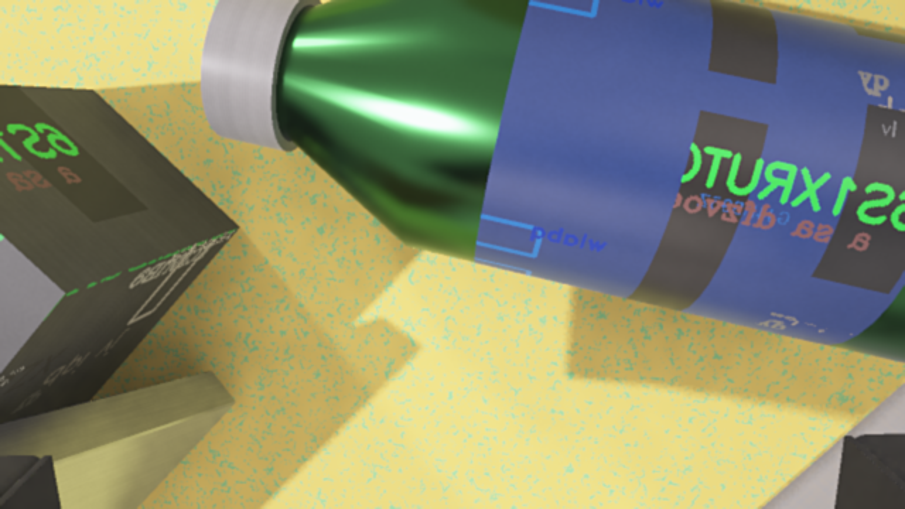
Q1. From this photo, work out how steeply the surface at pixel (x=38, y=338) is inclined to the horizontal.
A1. Approximately 89°.

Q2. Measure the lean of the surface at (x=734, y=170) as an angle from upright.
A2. Approximately 87°.

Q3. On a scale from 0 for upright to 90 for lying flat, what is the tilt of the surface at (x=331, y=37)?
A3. Approximately 53°.

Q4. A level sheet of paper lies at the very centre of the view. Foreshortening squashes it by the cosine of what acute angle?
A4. Approximately 13°.

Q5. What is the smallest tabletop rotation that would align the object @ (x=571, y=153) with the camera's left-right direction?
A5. Approximately 12°.

